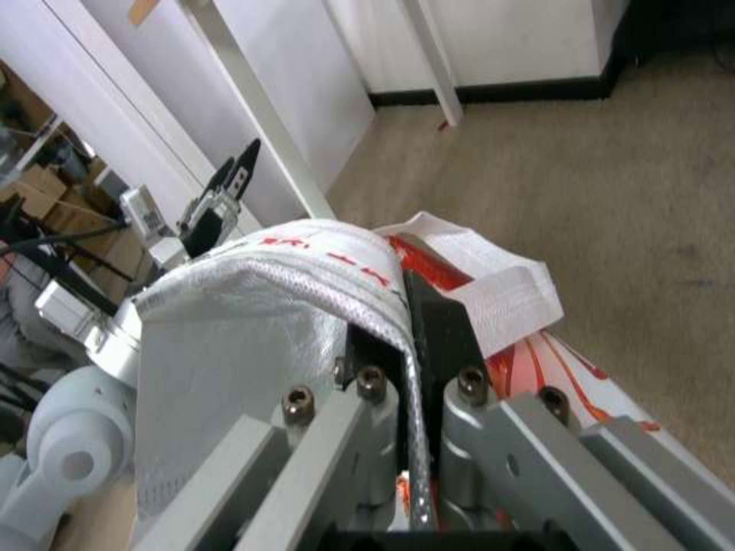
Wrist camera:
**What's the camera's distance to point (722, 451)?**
I'd say 51.4 cm.

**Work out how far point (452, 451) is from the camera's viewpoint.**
Point (452, 451) sits about 8.7 cm away.

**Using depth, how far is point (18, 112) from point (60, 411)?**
I'd say 409.1 cm.

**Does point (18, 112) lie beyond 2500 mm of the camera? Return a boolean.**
True

